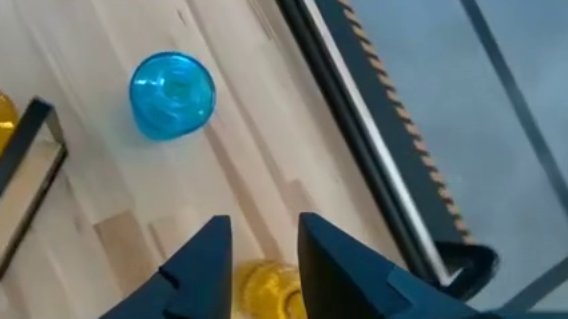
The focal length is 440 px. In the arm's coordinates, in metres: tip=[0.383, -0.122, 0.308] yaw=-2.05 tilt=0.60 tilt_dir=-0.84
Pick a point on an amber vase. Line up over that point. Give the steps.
Amber vase: at (271, 296)
Where the gripper would land: (156, 242)
Gap right in the picture ≈ 0.088 m
Gap up in the picture ≈ -0.043 m
Picture right, in the arm's axes = (cos(yaw), sin(yaw)) = (cos(-2.05), sin(-2.05)) = (-0.461, -0.887)
Picture up, in the arm's axes = (-sin(yaw), cos(yaw)) = (0.887, -0.461)
Move = gap right × picture right + gap up × picture up = 0.088 × (-0.461, -0.887) + (-0.043) × (0.887, -0.461) = (-0.079, -0.058) m
New position = tip + move = (0.383, -0.122) + (-0.079, -0.058) = (0.304, -0.180) m
Distance to move = √((-0.079)² + (-0.058)²) = 0.098 m
Lined up already (within 0.02 m)? 0.098 ≥ 0.02, so no
